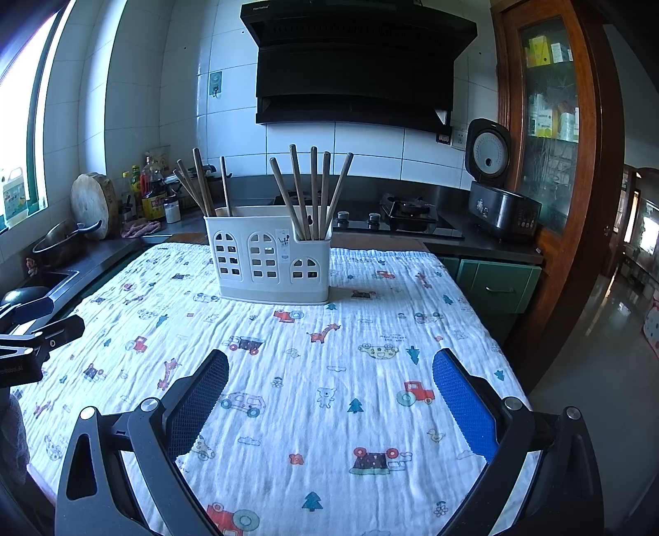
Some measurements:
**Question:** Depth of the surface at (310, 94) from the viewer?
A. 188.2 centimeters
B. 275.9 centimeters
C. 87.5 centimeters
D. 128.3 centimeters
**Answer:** C. 87.5 centimeters

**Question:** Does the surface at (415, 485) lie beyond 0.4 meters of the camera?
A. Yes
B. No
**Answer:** B. No

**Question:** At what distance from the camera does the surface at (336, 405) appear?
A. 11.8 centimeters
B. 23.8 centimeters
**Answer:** B. 23.8 centimeters

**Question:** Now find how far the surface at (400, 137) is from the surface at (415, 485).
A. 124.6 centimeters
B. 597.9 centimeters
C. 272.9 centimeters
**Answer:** A. 124.6 centimeters

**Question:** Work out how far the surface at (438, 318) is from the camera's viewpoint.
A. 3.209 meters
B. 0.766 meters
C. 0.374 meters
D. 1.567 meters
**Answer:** C. 0.374 meters

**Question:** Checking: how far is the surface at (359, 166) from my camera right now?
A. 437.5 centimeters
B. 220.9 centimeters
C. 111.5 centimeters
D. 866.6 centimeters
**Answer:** C. 111.5 centimeters

